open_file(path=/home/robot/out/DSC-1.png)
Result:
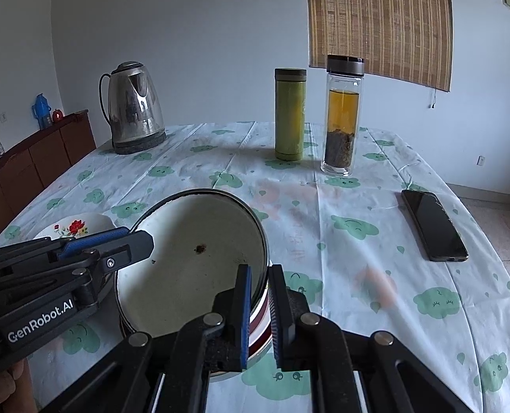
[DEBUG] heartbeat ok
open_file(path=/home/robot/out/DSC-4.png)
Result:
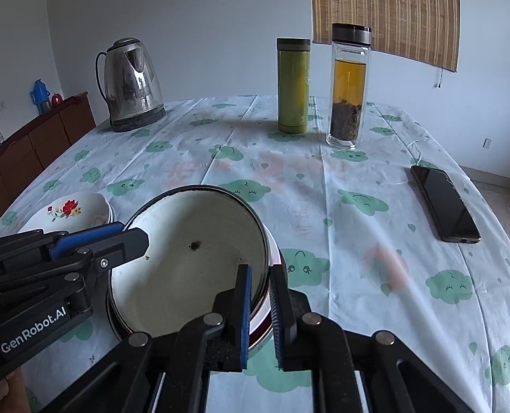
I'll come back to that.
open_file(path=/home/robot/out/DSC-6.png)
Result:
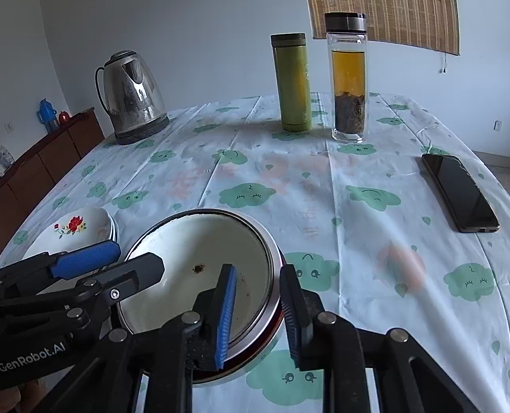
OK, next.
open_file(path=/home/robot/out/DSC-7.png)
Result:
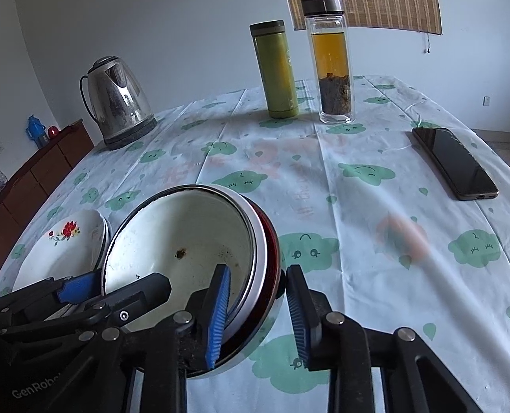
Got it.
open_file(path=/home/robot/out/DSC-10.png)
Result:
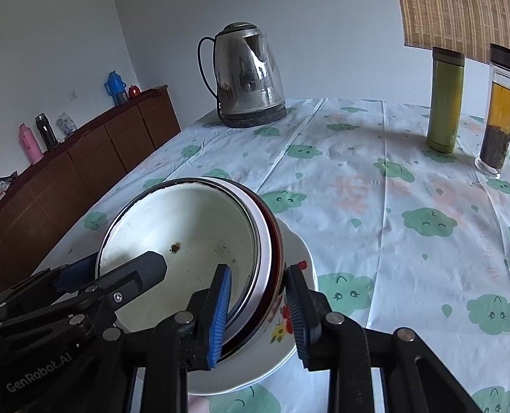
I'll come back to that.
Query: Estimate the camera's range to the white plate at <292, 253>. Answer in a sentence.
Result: The estimated depth of the white plate at <292, 253> from the camera is 18.6 cm.
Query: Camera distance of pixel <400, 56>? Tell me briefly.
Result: Pixel <400, 56> appears at a camera distance of 114.4 cm.
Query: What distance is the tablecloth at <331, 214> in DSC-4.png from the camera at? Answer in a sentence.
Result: From where the picture was taken, the tablecloth at <331, 214> in DSC-4.png is about 27.1 cm away.
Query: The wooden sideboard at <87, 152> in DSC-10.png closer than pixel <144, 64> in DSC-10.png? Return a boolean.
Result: True
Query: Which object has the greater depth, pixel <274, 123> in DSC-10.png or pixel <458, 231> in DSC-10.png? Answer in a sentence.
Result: Between pixel <274, 123> in DSC-10.png and pixel <458, 231> in DSC-10.png, the object deeper in the scene is pixel <274, 123> in DSC-10.png.
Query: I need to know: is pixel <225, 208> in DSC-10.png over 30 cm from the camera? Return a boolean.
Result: False
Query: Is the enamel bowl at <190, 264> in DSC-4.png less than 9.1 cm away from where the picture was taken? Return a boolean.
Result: False
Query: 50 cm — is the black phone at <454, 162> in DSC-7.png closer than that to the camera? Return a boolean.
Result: True
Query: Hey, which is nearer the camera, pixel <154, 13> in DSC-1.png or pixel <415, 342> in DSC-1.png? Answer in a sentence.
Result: Of pixel <154, 13> in DSC-1.png and pixel <415, 342> in DSC-1.png, the one in front from the camera's view is pixel <415, 342> in DSC-1.png.
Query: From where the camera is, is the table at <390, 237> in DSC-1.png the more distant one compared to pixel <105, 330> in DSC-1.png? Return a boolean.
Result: True
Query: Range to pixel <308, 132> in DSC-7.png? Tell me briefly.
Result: Pixel <308, 132> in DSC-7.png is at a depth of 36.1 cm.
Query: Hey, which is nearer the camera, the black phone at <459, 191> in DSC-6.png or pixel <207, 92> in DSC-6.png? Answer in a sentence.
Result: Between the black phone at <459, 191> in DSC-6.png and pixel <207, 92> in DSC-6.png, the lens is nearest to the black phone at <459, 191> in DSC-6.png.
